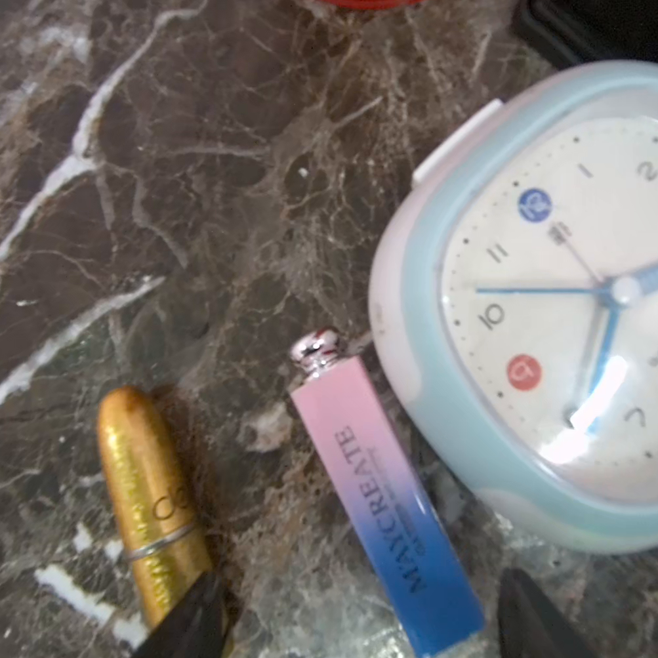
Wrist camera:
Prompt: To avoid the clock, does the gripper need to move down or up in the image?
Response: down

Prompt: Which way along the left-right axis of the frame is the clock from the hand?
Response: right

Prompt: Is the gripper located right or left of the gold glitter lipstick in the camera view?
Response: right

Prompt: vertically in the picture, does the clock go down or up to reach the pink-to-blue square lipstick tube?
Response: down

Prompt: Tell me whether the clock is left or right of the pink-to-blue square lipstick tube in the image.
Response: right

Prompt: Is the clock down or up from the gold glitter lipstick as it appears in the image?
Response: up

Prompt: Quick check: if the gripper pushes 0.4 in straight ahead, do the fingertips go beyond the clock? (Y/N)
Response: N

